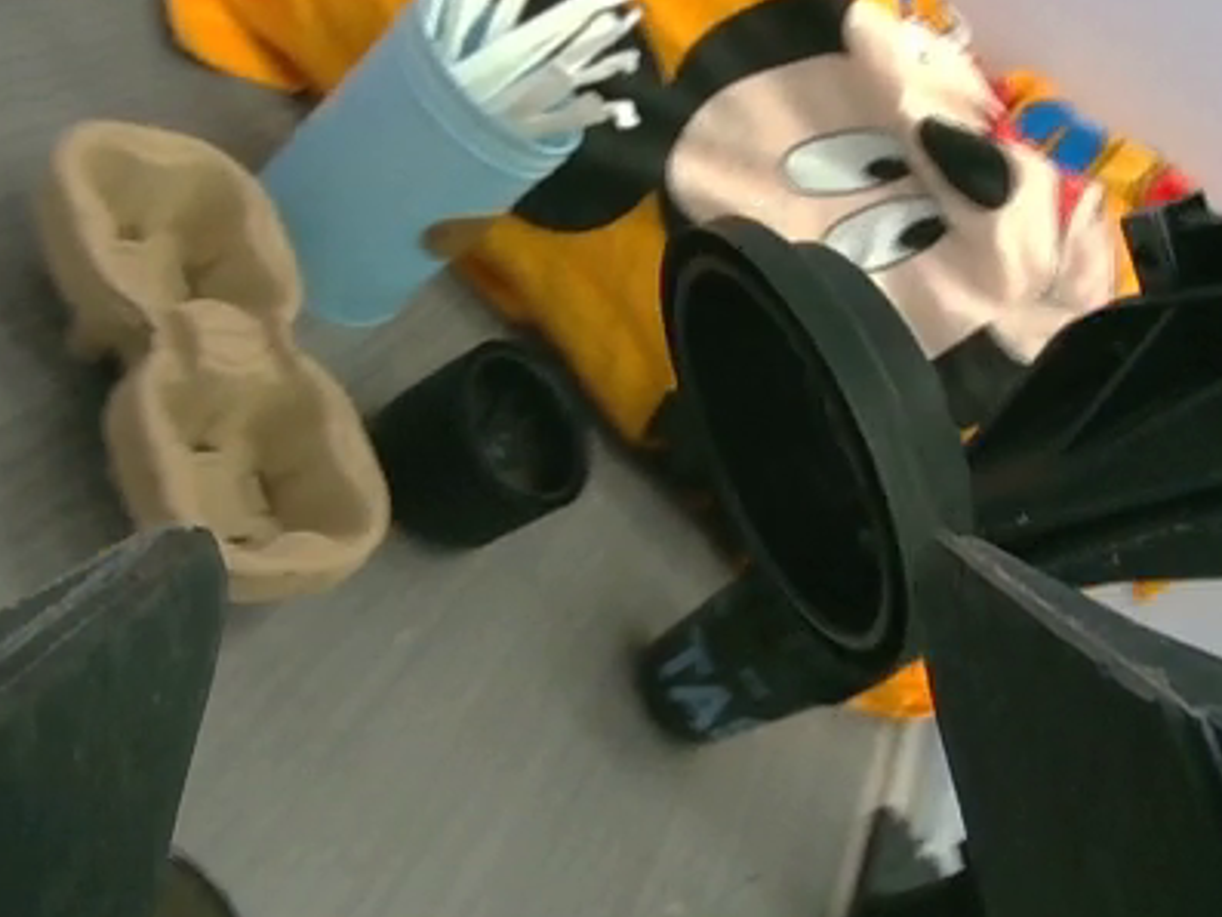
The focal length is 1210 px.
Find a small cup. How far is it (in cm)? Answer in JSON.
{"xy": [484, 444], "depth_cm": 57.7}
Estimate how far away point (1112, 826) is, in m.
0.097
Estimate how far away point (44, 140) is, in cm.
57.2
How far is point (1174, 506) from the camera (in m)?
0.214
